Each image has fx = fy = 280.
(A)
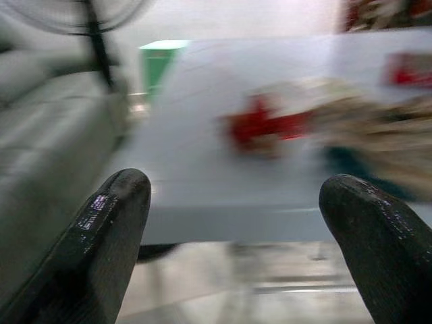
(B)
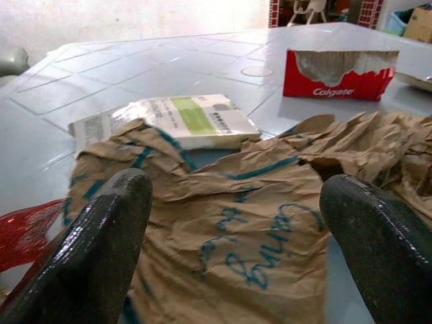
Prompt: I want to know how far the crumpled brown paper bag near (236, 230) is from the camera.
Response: 0.113m.

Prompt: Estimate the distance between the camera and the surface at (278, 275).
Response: 0.100m.

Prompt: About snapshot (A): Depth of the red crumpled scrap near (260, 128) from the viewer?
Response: 0.271m.

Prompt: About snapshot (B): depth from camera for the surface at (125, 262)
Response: 0.075m.

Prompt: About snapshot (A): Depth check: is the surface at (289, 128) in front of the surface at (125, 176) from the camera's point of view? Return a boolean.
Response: False

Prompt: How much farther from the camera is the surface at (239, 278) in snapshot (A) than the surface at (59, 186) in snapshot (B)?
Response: 0.743m.

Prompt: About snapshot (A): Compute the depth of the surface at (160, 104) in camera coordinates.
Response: 0.422m.

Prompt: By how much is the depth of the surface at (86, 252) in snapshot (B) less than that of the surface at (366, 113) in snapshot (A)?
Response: 0.216m.

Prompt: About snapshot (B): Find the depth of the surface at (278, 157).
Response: 0.158m.

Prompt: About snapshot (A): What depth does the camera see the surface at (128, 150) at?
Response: 0.308m.

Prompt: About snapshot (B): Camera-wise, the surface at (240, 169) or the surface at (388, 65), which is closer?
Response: The surface at (240, 169).

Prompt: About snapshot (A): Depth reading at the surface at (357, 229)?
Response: 0.080m.

